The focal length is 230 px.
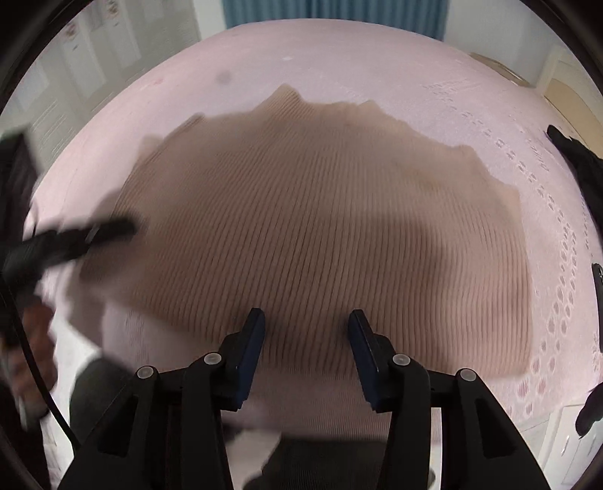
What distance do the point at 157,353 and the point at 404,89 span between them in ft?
1.566

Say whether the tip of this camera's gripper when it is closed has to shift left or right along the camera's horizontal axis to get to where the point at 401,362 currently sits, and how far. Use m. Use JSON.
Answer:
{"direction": "right", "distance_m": 0.033}

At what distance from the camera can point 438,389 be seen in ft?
0.206

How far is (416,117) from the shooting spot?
0.257 meters

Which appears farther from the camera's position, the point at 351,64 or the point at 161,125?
the point at 351,64

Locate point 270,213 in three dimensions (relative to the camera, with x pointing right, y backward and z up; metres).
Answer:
(-0.022, -0.142, 0.027)

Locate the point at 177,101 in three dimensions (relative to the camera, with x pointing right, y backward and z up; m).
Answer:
(-0.216, -0.280, 0.260)

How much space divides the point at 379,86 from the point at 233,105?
0.238m

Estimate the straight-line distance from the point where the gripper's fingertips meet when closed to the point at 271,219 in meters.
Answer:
0.064

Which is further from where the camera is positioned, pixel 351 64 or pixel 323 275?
pixel 351 64

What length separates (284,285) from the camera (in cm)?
12.1

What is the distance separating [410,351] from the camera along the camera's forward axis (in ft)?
0.352

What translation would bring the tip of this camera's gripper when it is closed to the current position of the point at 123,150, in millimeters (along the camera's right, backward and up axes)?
(-264, -100, 189)

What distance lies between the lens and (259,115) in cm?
20.2

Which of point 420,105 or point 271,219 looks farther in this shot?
point 420,105

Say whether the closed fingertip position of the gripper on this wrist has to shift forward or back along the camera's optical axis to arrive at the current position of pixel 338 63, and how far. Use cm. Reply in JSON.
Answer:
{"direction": "forward", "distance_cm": 21.2}

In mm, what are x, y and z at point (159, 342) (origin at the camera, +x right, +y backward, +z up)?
(-87, -110, -52)

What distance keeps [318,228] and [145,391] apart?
120 mm

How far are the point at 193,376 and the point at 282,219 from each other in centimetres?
10.2

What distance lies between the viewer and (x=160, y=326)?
0.112 meters

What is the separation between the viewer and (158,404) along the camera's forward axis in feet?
0.169

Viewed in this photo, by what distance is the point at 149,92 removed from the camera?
1.118 ft

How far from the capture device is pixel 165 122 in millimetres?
249

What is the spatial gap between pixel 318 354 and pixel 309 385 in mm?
17

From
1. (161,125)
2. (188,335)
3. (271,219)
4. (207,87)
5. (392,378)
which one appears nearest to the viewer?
(392,378)

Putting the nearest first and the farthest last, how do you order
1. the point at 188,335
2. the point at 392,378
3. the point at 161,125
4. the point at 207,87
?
the point at 392,378
the point at 188,335
the point at 161,125
the point at 207,87

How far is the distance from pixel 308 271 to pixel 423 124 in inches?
10.87
